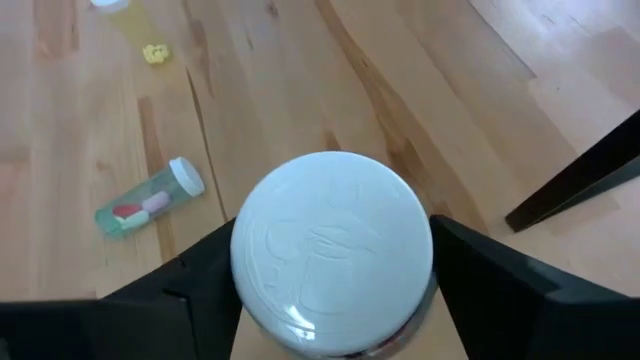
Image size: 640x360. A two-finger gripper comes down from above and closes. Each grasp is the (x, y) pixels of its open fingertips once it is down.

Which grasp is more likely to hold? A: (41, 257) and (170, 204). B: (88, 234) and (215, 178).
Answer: B

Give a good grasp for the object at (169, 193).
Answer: [[92, 231], [205, 164]]

